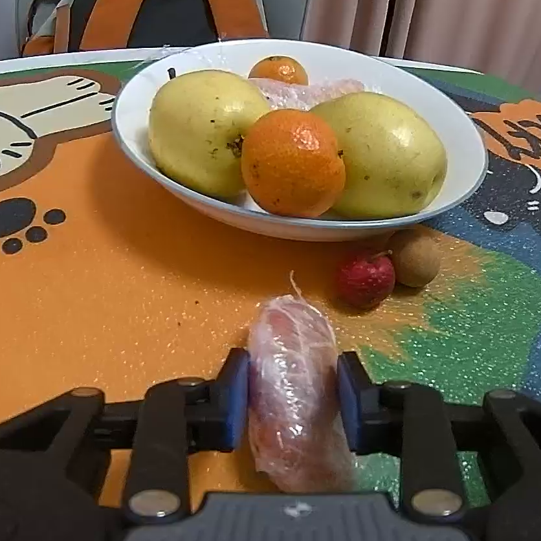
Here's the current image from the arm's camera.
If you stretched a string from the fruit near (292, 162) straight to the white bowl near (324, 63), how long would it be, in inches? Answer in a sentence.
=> The Euclidean distance from the fruit near (292, 162) to the white bowl near (324, 63) measures 7.1 inches.
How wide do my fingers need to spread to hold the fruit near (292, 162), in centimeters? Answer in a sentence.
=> Width-wise, the fruit near (292, 162) comes in at 3.8 centimeters.
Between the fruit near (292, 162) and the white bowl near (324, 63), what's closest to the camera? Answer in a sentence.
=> Of the fruit near (292, 162) and the white bowl near (324, 63), the lower depth value goes to the fruit.
